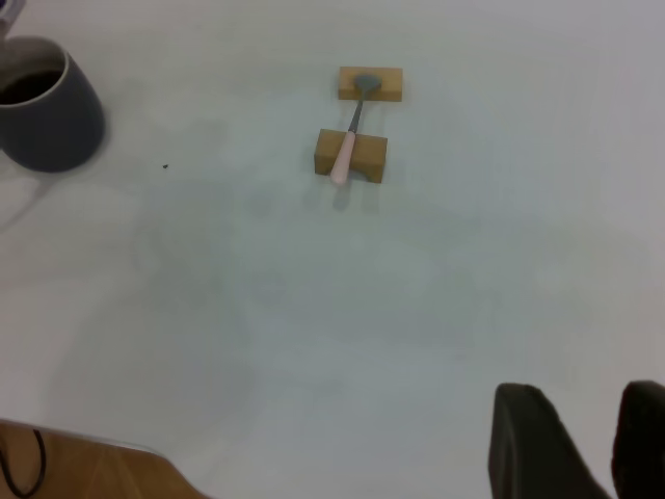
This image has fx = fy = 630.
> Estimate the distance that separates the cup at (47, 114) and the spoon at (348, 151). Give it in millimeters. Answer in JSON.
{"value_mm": 236}
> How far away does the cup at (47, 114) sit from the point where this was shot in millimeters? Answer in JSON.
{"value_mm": 483}
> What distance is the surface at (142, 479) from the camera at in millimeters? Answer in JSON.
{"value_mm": 1100}
